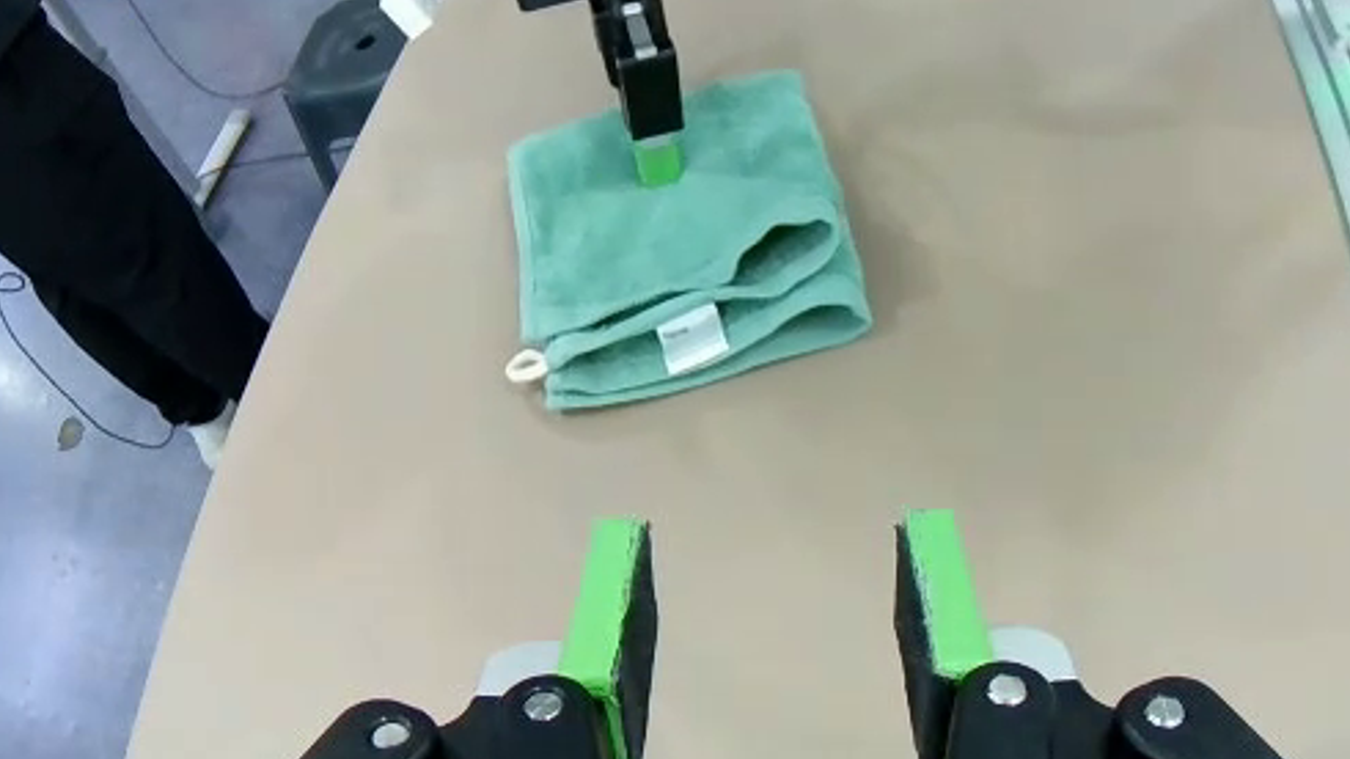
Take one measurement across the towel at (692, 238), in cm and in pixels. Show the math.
True size ≈ 17.1 cm
Opposite edges: (518, 285), (842, 199)
Apparent size = √((842 − 518)² + (285 − 199)²) = 335 px
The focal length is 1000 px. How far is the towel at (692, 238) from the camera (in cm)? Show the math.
Distance = focal length × true size / apparent size = 1000 × 17.1 / 335 = 51.0 cm
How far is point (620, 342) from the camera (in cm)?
47.9
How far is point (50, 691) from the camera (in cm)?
135.0
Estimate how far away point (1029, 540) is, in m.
0.41
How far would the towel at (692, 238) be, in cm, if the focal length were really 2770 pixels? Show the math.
Distance = focal length × true size / apparent size = 2770 × 17.1 / 335 = 141.4 cm
